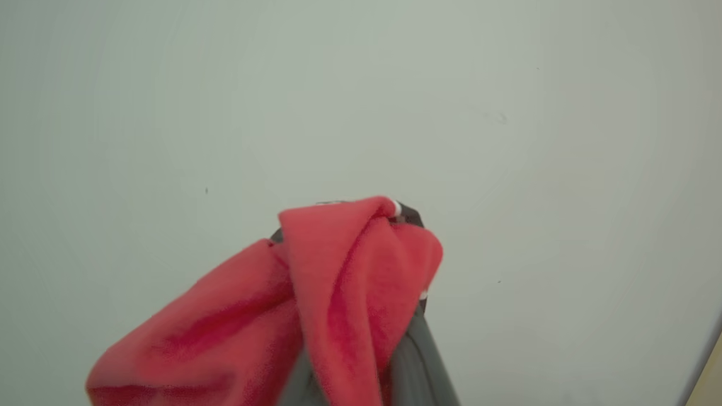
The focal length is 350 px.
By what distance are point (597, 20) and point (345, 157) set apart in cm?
46.0

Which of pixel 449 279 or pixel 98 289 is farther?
pixel 449 279

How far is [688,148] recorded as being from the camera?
65.0 cm

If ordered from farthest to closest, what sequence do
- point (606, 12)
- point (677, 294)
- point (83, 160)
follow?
point (677, 294), point (606, 12), point (83, 160)

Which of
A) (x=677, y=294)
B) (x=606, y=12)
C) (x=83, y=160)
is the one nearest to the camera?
(x=83, y=160)

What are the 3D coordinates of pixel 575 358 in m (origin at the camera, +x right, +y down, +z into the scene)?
(0.456, 0.330, 0.682)

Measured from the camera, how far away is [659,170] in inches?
25.42

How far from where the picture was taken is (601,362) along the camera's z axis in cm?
69.7

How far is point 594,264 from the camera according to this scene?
0.651 meters

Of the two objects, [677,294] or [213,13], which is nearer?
[213,13]

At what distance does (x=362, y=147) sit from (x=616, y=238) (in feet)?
1.768

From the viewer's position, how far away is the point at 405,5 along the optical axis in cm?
51.5

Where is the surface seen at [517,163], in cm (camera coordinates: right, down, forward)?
(26.4, -6.8, 58.4)

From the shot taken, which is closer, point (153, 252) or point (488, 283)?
point (153, 252)

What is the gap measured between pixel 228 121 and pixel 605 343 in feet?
2.763

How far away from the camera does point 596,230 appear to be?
63.8cm

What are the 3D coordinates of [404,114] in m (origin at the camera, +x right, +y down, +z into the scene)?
(0.066, -0.132, 0.535)

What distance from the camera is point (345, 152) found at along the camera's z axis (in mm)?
525

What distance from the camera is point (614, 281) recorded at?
66.8 centimetres

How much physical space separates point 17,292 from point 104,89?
0.295 metres

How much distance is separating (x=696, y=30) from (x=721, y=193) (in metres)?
0.358

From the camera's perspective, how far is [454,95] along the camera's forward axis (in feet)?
1.796

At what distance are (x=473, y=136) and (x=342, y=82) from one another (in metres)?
0.221
